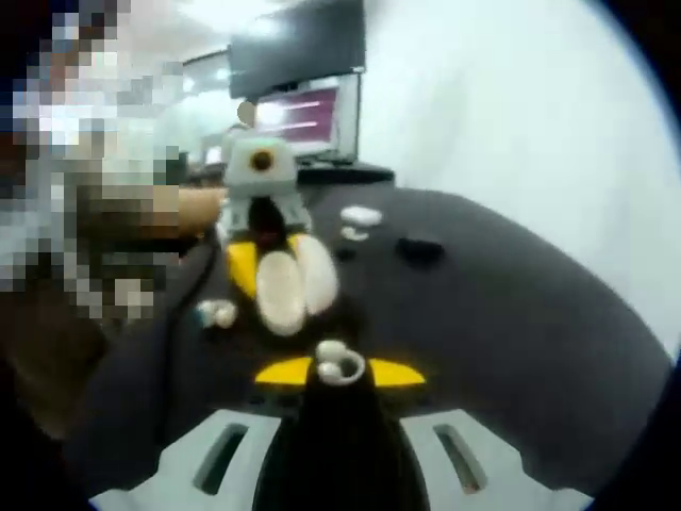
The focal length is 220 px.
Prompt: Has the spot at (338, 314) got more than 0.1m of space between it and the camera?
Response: Yes

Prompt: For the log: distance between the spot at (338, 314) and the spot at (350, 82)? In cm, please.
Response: Approx. 276.1cm

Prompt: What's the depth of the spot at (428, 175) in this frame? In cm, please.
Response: Approx. 96.8cm

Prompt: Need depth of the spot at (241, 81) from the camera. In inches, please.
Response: Approx. 26.9in

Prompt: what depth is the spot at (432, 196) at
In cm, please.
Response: Approx. 64.9cm

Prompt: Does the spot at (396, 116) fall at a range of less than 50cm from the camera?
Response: No

